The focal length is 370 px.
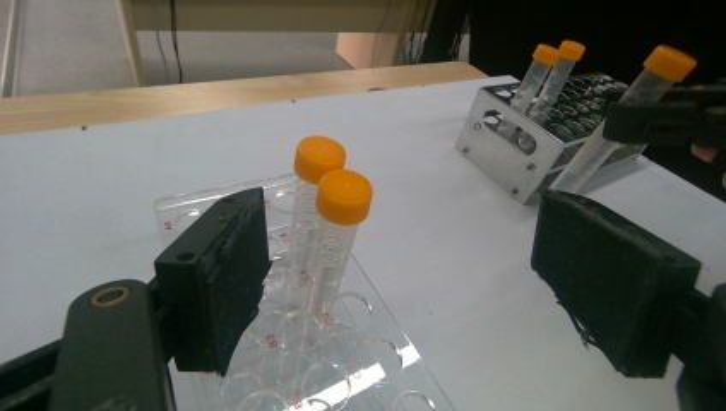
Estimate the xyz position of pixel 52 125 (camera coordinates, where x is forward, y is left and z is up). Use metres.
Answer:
(0.343, 0.289, 0.074)

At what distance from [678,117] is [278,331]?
23.2 centimetres

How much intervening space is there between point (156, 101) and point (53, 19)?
226.4 centimetres

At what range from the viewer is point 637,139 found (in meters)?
0.21

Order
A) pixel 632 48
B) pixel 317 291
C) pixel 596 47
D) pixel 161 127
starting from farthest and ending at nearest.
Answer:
pixel 596 47
pixel 632 48
pixel 161 127
pixel 317 291

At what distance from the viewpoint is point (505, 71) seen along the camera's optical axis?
1.34 metres

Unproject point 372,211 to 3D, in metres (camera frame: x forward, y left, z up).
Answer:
(0.313, -0.008, -0.005)

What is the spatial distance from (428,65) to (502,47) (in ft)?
2.83

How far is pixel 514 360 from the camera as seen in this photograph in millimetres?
235

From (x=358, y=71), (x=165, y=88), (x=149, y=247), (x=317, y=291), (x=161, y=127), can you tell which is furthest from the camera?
(x=358, y=71)

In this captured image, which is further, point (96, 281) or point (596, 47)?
point (596, 47)

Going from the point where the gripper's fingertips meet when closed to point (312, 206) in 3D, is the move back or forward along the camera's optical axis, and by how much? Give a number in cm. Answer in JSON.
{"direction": "forward", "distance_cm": 5.1}

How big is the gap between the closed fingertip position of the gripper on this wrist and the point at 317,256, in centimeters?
6.2

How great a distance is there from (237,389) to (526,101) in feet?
1.10

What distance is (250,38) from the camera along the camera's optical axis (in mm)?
2253

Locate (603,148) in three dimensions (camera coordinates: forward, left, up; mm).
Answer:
(228, -149, 36)

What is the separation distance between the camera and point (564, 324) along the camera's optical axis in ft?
0.86

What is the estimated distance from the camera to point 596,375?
0.782 feet

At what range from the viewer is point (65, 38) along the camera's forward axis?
1.83 meters

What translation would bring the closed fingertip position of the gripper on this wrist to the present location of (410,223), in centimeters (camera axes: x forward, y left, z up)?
(20.0, -3.0, -1.3)

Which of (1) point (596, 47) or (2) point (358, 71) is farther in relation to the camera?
(1) point (596, 47)

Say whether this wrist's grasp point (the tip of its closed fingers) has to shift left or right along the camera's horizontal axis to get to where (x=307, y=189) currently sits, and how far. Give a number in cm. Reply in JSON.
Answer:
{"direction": "left", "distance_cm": 3.3}

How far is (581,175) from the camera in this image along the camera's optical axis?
0.24m

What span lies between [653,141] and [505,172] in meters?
0.16

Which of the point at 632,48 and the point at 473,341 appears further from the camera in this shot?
the point at 632,48

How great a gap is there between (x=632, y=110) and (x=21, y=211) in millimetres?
385

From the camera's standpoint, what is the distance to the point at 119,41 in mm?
1906
